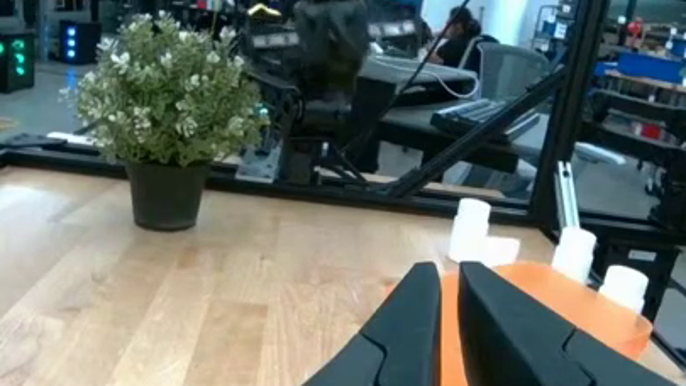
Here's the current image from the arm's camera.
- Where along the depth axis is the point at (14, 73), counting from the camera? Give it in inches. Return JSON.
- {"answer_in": 142.8}
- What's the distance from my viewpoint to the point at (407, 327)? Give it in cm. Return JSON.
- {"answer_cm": 7.6}
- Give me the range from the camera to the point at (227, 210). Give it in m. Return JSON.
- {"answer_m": 0.657}
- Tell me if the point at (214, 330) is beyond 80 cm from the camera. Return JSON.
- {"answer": false}
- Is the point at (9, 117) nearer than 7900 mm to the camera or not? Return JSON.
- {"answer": true}
